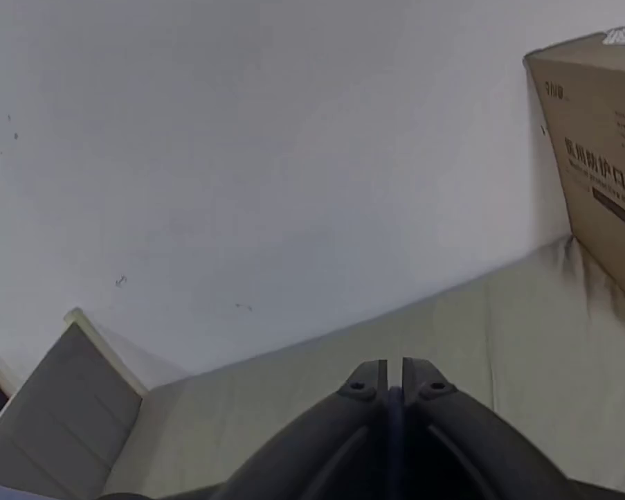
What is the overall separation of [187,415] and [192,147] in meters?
0.762

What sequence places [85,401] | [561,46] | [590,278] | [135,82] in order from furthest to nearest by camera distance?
[85,401] → [135,82] → [590,278] → [561,46]

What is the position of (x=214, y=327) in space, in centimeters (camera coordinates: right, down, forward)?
(-30.4, 23.6, 118.3)

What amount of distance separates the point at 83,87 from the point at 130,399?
1002mm

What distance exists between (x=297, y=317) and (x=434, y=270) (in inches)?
16.12

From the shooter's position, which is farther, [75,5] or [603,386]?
[75,5]

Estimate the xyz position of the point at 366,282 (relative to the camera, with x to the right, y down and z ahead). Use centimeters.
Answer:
(14.3, 8.9, 104.8)

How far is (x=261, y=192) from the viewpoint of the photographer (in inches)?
37.91

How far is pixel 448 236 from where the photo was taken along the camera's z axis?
3.153 feet

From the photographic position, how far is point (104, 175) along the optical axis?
0.994 m

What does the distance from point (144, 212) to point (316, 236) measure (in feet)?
1.573

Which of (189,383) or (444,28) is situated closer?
(444,28)

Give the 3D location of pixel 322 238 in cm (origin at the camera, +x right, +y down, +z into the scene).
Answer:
(2.6, -2.9, 100.4)

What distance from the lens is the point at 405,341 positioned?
93.1 cm

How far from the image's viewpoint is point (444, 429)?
75mm

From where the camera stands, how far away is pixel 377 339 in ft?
3.252

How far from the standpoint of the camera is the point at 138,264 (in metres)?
1.114

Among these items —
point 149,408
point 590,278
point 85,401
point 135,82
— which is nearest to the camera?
point 590,278

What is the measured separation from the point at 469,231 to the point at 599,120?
1.523 feet

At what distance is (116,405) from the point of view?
119.6 cm

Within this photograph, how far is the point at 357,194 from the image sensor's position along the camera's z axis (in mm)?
938

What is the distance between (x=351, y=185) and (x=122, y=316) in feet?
2.837

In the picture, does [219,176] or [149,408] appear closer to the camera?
[219,176]
